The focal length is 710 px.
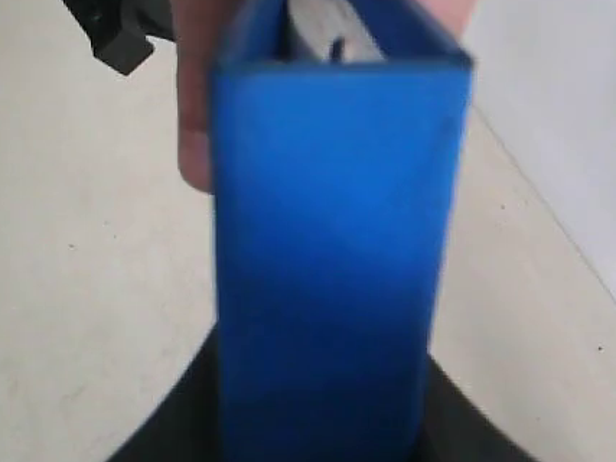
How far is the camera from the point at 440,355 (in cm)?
55.8

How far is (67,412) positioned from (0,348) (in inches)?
2.41

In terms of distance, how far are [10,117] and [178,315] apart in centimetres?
22.8

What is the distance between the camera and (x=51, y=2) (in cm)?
69.5

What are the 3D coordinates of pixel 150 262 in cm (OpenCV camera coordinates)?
(-11.8, 2.3, 53.7)

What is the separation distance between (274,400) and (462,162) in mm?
668

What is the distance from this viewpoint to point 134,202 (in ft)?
1.862

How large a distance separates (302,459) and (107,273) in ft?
1.523

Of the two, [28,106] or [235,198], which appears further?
[28,106]

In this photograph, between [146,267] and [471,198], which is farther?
[471,198]

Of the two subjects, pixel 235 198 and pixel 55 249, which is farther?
pixel 55 249

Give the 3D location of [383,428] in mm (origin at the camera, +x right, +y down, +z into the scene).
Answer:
(8, 21, 78)

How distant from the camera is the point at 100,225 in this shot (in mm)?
544

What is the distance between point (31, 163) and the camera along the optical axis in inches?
22.16

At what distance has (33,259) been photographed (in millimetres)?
511

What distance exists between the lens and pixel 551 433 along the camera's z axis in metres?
0.544

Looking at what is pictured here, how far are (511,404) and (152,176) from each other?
335mm

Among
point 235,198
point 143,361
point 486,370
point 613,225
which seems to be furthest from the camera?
point 613,225

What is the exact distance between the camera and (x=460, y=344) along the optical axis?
0.571 m

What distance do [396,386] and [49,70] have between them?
629 millimetres

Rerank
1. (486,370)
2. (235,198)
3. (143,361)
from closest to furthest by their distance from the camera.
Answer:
(235,198) → (143,361) → (486,370)

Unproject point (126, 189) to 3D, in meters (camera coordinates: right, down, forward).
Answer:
(-0.147, -0.033, 0.573)

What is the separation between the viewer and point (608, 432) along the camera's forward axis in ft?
1.840
